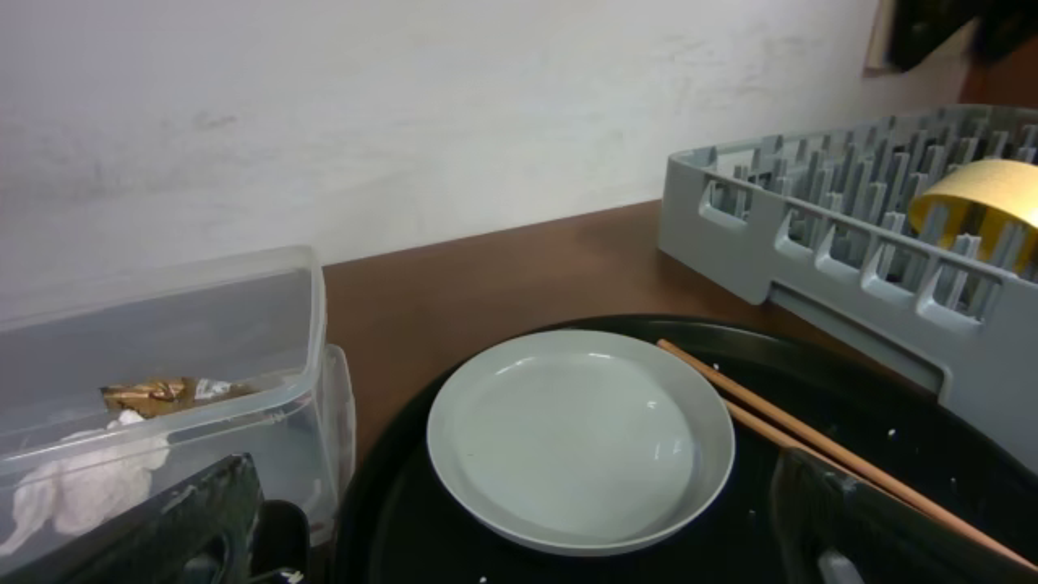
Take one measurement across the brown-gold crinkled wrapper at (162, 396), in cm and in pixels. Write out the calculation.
True size ≈ 10.0 cm
Edge pixels: (106, 404), (249, 386)
Size in pixels = √((249 − 106)² + (404 − 386)²) = 144 px
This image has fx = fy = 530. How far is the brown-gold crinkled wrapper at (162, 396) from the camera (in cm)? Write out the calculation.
Distance from the camera = focal length × true size ÷ size in pixels = 530 × 10.0 ÷ 144 = 36.8 cm
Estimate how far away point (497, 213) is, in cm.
65.8
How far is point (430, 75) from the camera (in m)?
0.561
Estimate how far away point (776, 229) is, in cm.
44.3
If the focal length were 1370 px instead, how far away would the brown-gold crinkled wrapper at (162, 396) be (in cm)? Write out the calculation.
Distance from the camera = focal length × true size ÷ size in pixels = 1370 × 10.0 ÷ 144 = 95.1 cm
